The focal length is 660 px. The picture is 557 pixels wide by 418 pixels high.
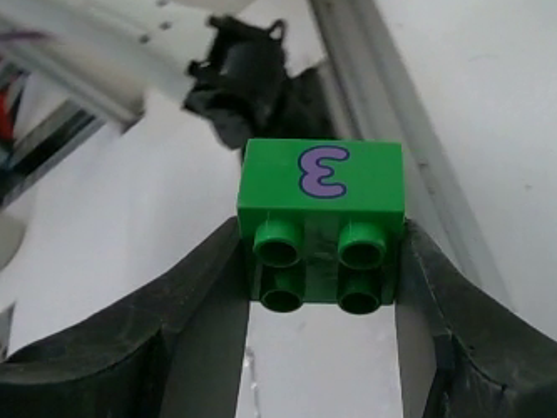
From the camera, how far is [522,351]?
7.4 cm

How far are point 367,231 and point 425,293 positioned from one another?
0.027 metres

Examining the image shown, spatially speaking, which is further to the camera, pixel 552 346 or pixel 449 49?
pixel 449 49

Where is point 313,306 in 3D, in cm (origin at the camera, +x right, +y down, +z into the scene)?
(2.9, 7.6, 52.4)

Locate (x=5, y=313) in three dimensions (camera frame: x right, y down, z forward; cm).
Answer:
(-33.8, 12.8, 87.4)

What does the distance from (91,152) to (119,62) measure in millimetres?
439

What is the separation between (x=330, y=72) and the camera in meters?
0.654

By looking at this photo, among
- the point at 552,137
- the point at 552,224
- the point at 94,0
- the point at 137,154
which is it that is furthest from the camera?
the point at 137,154

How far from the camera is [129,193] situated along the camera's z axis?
2.655ft

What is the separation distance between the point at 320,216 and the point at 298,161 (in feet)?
0.046

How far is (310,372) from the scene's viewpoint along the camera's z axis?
50.0 cm

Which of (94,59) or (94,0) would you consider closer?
(94,0)

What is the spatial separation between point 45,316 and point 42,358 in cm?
77.6

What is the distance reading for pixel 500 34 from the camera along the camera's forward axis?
0.527 metres

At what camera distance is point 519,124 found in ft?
1.552

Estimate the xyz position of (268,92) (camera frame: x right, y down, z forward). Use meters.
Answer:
(-0.007, -0.094, 0.527)

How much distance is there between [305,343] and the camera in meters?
0.516

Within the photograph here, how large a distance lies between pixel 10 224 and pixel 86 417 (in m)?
0.947

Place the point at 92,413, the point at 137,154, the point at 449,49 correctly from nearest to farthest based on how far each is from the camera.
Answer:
the point at 92,413, the point at 449,49, the point at 137,154

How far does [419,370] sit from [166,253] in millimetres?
623

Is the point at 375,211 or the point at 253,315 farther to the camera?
the point at 253,315

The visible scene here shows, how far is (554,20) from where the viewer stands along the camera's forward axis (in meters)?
0.493

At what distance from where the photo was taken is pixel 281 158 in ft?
0.438
